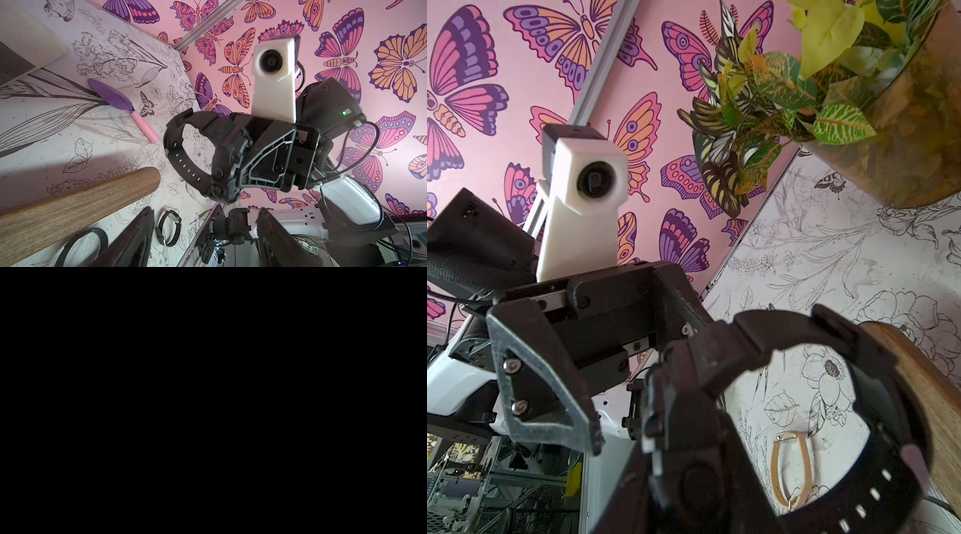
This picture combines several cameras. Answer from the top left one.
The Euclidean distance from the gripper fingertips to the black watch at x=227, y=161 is 34 mm.
